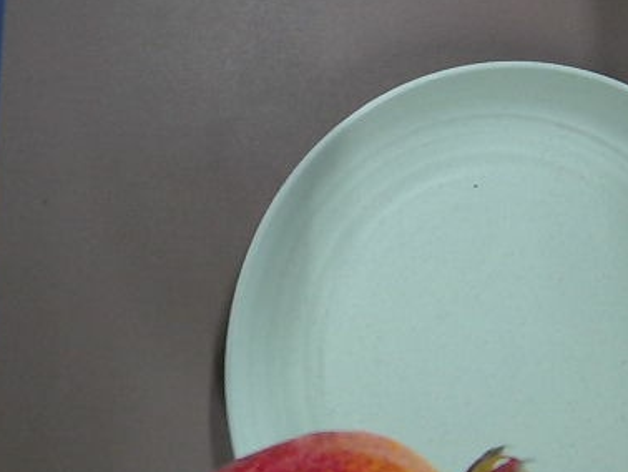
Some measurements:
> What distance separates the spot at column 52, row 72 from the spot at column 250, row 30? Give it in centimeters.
7.4 cm
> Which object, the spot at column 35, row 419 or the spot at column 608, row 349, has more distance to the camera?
the spot at column 608, row 349
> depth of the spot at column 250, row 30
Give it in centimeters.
28.3 cm
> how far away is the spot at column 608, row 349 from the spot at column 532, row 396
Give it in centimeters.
3.6 cm
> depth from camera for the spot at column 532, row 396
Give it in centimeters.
29.9 cm
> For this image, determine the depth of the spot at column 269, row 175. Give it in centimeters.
28.4 cm
